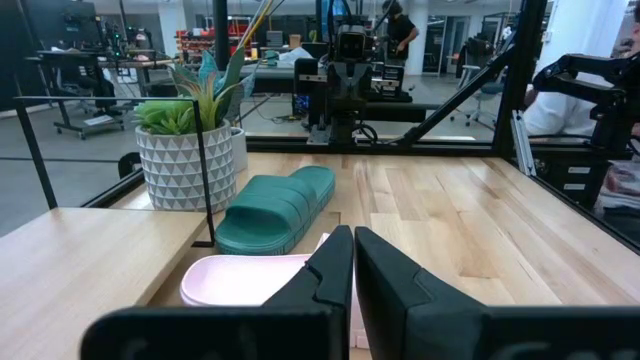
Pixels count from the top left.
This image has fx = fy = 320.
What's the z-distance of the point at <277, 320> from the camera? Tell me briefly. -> From the viewpoint of this photo, the point at <277, 320> is 35 millimeters away.
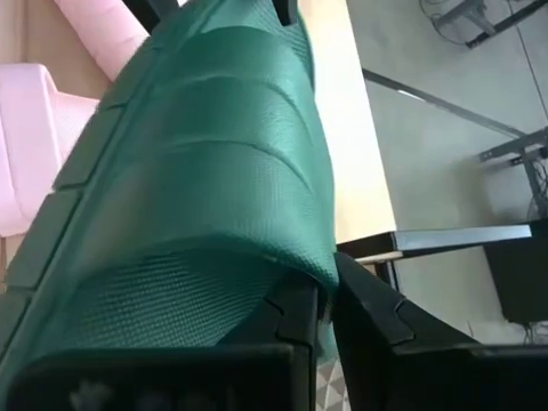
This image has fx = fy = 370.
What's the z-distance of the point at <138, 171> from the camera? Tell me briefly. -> From the viewpoint of this photo, the point at <138, 171> is 92 millimeters away.
